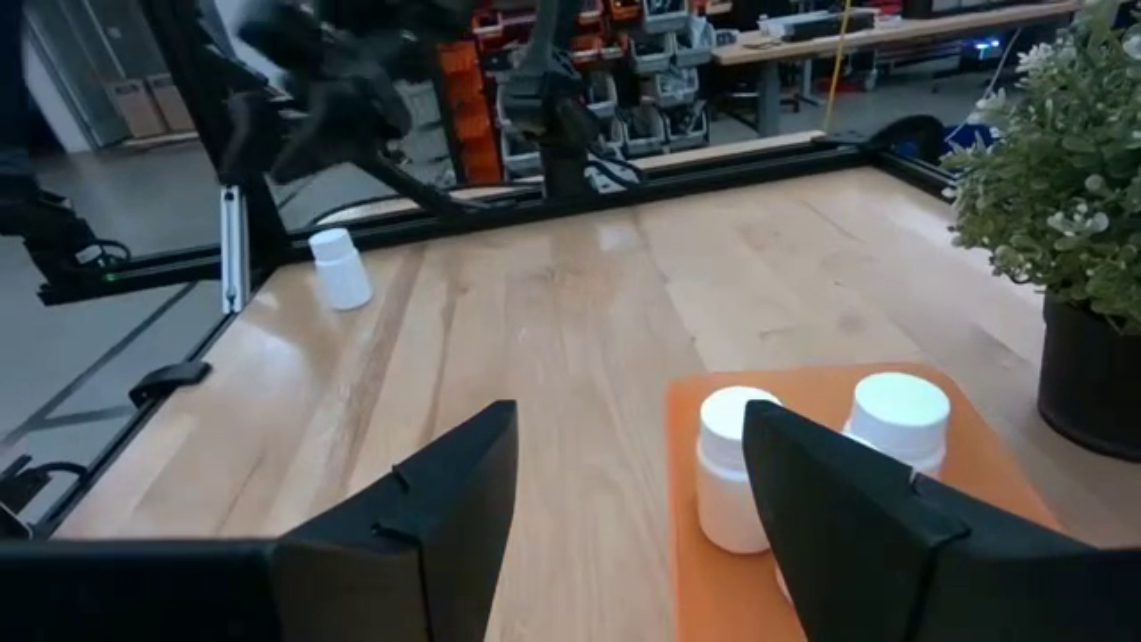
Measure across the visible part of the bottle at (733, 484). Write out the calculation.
Actual size: about 7.5 cm
Edges: (728, 549), (741, 387)
Size in pixels = sqrt((741 - 728)^2 + (549 - 387)^2) = 163 px
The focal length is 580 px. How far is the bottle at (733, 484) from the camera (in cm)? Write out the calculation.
Depth = focal length * actual size / size in pixels = 580 * 7.5 / 163 = 26.7 cm
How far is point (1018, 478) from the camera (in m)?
0.280
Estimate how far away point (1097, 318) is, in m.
0.255
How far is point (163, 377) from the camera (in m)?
0.474
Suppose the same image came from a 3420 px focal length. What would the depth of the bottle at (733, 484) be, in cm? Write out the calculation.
Depth = focal length * actual size / size in pixels = 3420 * 7.5 / 163 = 157.4 cm
